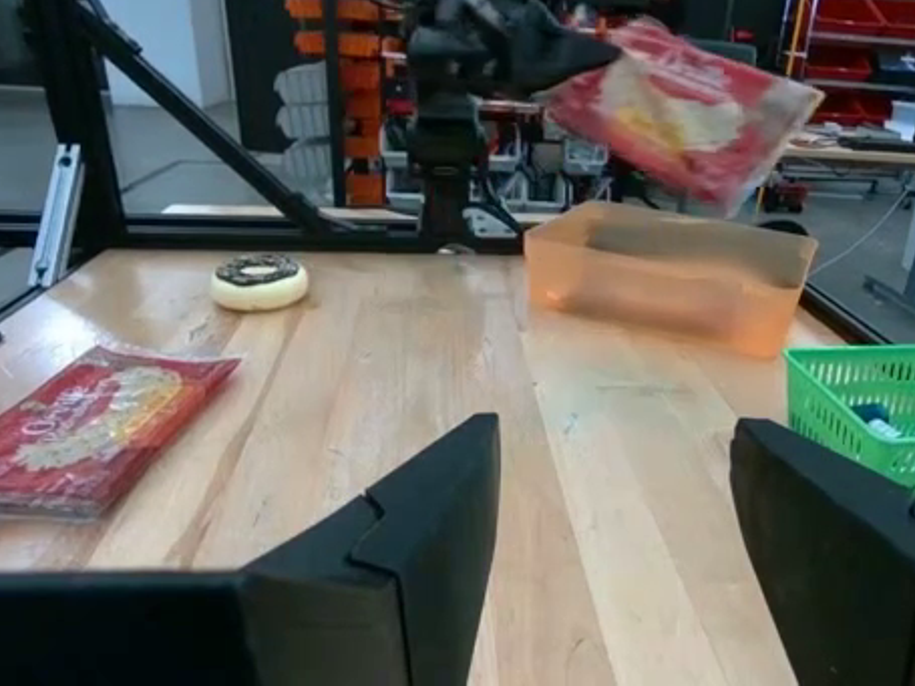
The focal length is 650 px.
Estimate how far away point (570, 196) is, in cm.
251.8
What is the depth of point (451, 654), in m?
0.08
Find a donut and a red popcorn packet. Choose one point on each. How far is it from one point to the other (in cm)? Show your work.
Donut: pixel (258, 280), depth ≈ 58.5 cm
Red popcorn packet: pixel (696, 115), depth ≈ 43.3 cm
Offset in the image plane ≈ 37.5 cm
Depth offset = 58.5 - 43.3 = 15.2 cm
Total distance = √(offset in the image plane² + depth offset²) = √(37.5² + 15.2²) = 40.5 cm
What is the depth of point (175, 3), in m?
4.06
